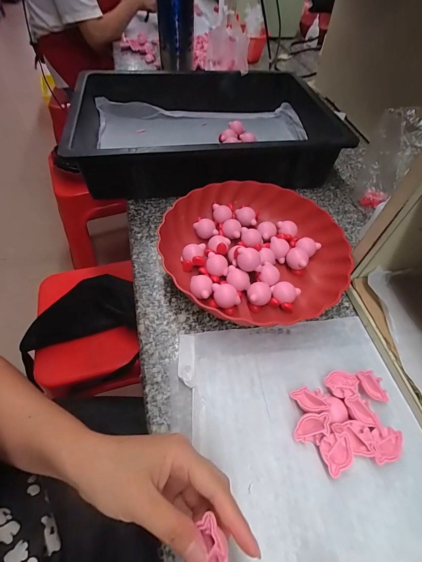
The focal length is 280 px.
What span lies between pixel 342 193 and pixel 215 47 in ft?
2.05

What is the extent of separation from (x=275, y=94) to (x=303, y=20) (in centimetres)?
81.6

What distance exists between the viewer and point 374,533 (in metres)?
0.23

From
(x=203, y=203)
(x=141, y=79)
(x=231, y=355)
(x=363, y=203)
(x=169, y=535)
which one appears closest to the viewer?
(x=169, y=535)

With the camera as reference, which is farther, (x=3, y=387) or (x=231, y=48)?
(x=231, y=48)

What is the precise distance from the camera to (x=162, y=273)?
1.274ft

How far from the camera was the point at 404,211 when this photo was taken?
0.915ft

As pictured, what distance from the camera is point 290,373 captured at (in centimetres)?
31.0

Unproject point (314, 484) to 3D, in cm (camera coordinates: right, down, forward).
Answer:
(9.2, 18.0, 25.0)

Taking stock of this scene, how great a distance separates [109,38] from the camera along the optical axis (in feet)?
3.29

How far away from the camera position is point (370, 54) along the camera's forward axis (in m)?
0.80

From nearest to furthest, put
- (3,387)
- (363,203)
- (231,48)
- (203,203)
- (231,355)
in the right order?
1. (3,387)
2. (231,355)
3. (203,203)
4. (363,203)
5. (231,48)

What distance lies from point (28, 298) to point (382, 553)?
1614 mm

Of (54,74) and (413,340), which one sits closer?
(413,340)

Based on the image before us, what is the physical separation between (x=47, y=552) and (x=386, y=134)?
0.62 metres

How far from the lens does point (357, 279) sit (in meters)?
0.37

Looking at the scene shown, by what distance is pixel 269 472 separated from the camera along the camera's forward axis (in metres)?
0.25

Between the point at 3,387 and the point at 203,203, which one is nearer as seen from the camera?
the point at 3,387

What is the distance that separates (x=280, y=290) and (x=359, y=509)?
0.720 ft

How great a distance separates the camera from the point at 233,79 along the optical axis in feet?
2.03

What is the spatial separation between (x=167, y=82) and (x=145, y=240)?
40.3cm

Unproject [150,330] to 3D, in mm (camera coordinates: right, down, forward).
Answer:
(-72, 59, 335)

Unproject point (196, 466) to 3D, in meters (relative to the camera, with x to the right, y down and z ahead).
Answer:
(-0.010, 0.127, 0.194)
